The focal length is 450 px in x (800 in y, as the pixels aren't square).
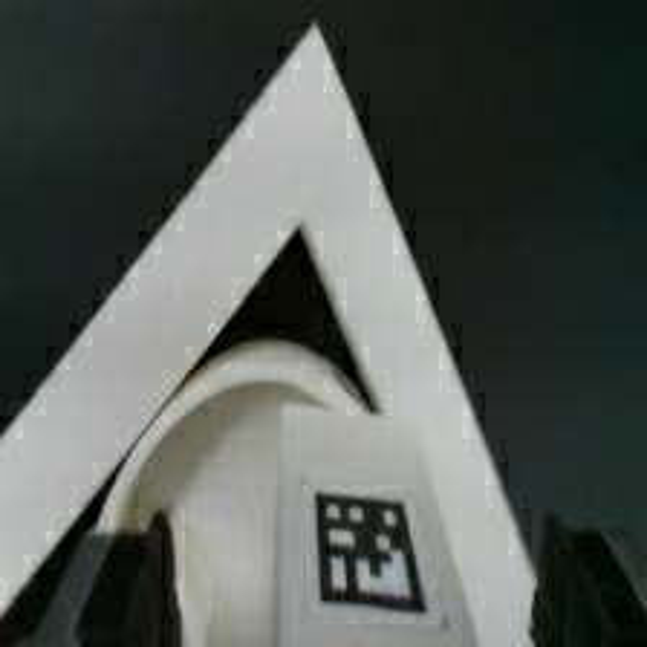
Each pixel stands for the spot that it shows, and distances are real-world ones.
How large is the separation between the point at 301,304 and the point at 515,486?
8.5 cm

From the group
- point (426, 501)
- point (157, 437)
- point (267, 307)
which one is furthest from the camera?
point (267, 307)

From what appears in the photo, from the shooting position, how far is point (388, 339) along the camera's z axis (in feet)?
0.410

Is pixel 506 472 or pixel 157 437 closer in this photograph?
pixel 157 437

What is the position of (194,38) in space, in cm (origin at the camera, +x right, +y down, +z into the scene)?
(-4.1, -4.9, 14.2)

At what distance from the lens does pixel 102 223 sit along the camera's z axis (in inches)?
5.58

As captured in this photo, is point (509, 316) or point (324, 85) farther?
point (509, 316)

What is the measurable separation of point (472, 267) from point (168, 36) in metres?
0.107

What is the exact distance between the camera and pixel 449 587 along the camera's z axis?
8.4 cm

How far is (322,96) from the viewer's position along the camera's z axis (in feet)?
0.393

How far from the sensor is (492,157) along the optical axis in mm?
156

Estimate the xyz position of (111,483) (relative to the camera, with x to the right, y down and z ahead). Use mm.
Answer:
(-60, 26, 127)

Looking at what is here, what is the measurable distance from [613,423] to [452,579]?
11.5cm

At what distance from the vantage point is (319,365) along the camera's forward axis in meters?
0.133

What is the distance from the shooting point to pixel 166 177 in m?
0.143

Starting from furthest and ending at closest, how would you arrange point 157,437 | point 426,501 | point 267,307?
point 267,307
point 157,437
point 426,501

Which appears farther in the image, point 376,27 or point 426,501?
point 376,27

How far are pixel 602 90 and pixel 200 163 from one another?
0.451 feet

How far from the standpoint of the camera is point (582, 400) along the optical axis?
0.164 meters

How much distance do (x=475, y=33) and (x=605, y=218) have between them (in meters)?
0.060

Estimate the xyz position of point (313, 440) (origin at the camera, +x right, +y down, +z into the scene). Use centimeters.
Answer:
(-0.4, 1.6, 10.9)

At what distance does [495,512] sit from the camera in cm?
13.2

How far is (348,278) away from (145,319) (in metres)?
0.053
